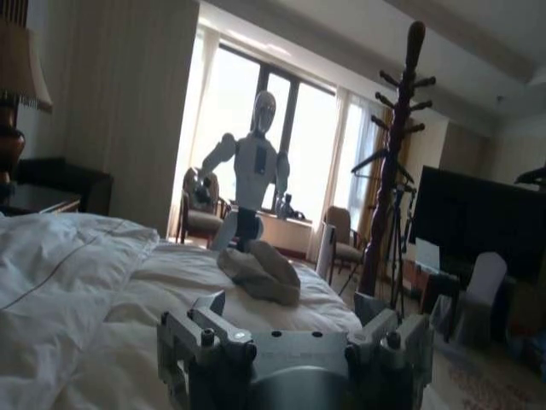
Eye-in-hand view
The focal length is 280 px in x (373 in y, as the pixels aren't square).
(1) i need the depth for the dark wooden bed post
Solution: about 1.51 m
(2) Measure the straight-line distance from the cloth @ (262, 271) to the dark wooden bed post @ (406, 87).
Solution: about 1.08 m
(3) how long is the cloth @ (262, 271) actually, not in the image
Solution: about 0.38 m
